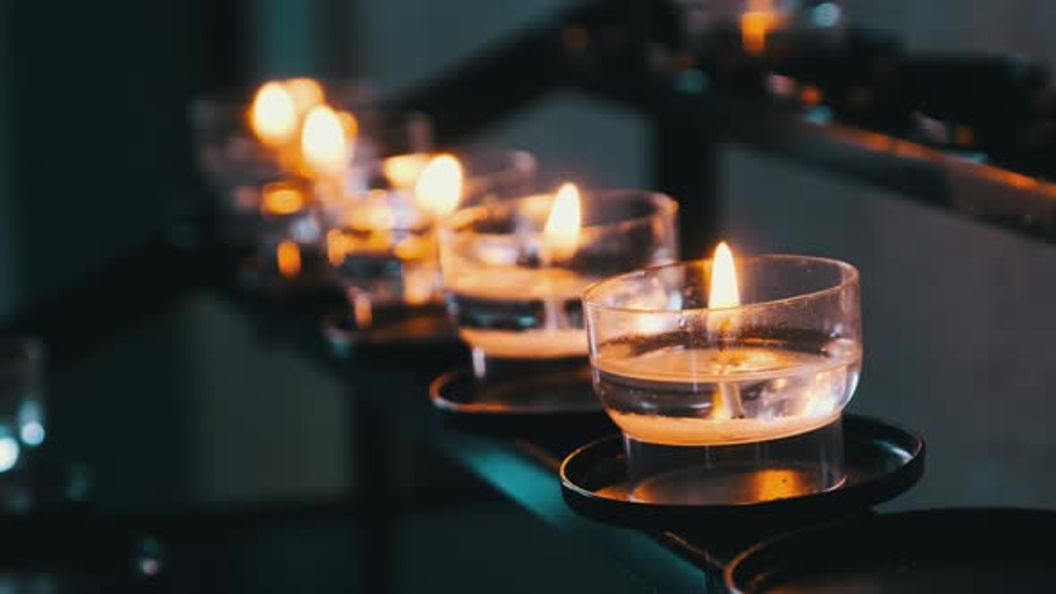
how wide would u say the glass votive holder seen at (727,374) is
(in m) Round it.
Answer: 0.06 m, roughly.
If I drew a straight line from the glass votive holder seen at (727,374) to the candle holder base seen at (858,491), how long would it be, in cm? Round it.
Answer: ~4 cm
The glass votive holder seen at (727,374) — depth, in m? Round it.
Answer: Close to 0.57 m.
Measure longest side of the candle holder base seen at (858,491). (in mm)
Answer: 79 mm, roughly.
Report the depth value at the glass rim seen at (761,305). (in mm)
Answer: It's 576 mm away.
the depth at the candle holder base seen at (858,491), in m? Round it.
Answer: It's 0.57 m away.
